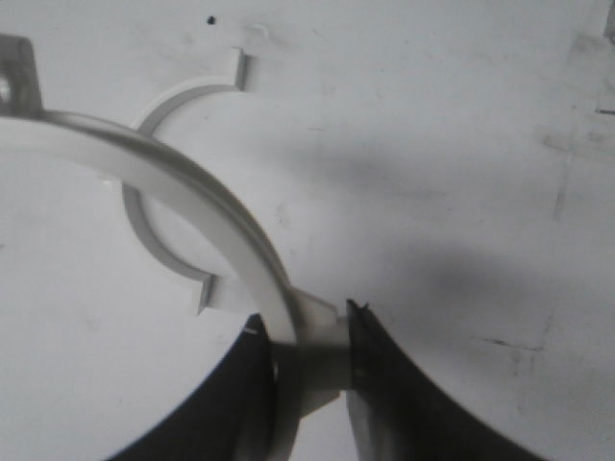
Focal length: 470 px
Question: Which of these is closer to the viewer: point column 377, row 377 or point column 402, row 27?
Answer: point column 377, row 377

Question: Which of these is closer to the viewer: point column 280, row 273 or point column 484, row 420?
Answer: point column 280, row 273

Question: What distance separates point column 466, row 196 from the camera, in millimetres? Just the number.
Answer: 278

